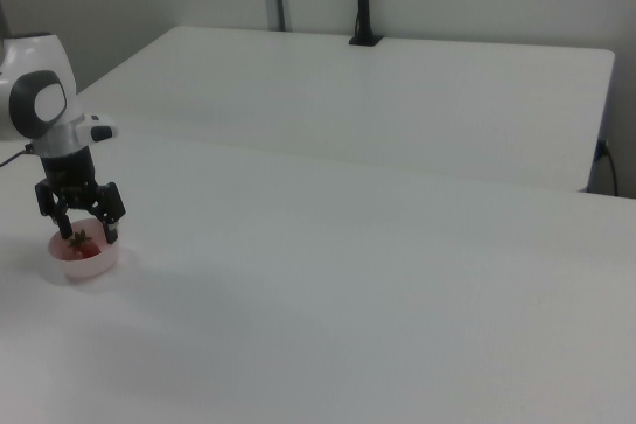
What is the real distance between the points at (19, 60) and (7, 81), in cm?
4.6
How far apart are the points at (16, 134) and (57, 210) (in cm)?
22.6
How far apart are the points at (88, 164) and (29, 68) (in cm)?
19.0
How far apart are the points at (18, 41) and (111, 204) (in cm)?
28.1
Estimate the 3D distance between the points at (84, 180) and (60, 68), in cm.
18.0
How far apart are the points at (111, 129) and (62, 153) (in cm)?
8.3
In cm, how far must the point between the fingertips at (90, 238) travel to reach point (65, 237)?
4.4
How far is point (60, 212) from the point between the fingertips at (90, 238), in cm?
6.8
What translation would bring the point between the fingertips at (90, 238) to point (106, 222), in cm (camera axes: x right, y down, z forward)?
3.8, -3.0, -5.1
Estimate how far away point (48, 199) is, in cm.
117.0
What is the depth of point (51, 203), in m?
1.188
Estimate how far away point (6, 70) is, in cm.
96.6
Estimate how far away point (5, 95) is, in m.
0.936
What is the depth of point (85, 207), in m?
1.126
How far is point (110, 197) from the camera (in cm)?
111.0
